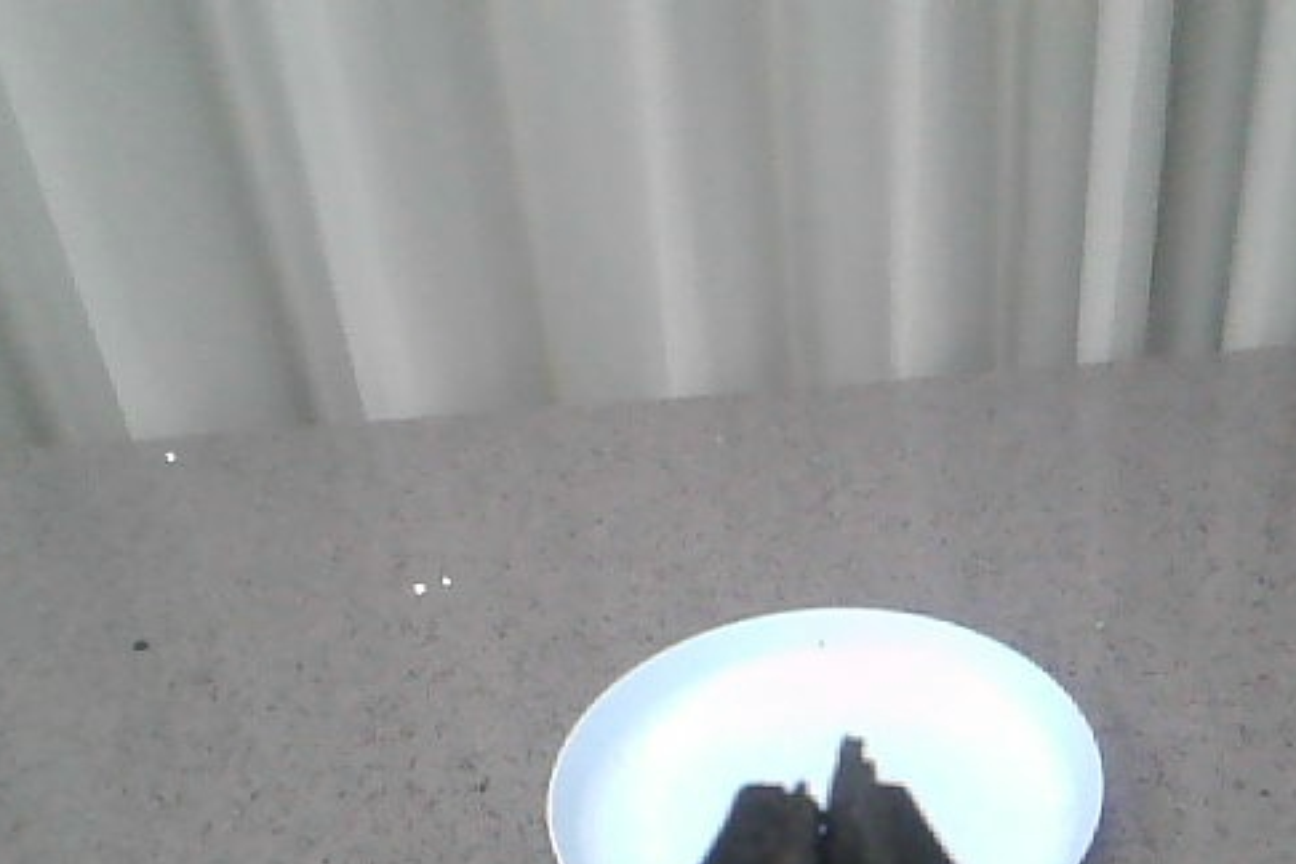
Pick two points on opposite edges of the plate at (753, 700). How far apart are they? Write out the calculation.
Real size: about 18.8 cm
Edge pixels: (549, 779), (1101, 764)
Apparent size = sqrt((1101 - 549)^2 + (779 - 764)^2) = 552 px
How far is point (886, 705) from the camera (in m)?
0.500
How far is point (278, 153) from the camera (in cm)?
68.0
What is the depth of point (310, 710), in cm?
52.2
